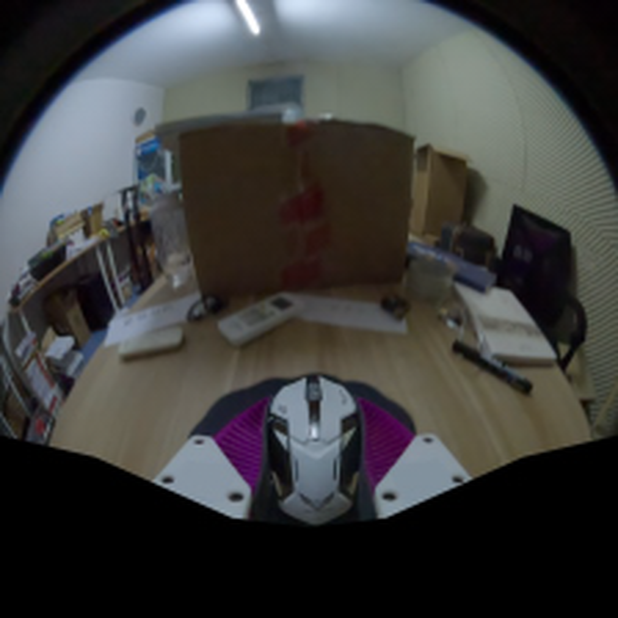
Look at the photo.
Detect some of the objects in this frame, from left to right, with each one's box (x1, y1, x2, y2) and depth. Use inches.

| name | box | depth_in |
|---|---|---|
| white paper sheet | [105, 292, 199, 348] | 14.0 |
| clear plastic bottle | [149, 193, 193, 290] | 16.7 |
| cardboard box | [179, 121, 414, 298] | 14.1 |
| black cable | [188, 295, 226, 323] | 15.3 |
| white remote control | [218, 292, 301, 345] | 14.2 |
| white paper sheet | [295, 295, 408, 334] | 14.8 |
| clear plastic cup | [406, 257, 452, 309] | 16.0 |
| cardboard box | [411, 143, 466, 237] | 61.7 |

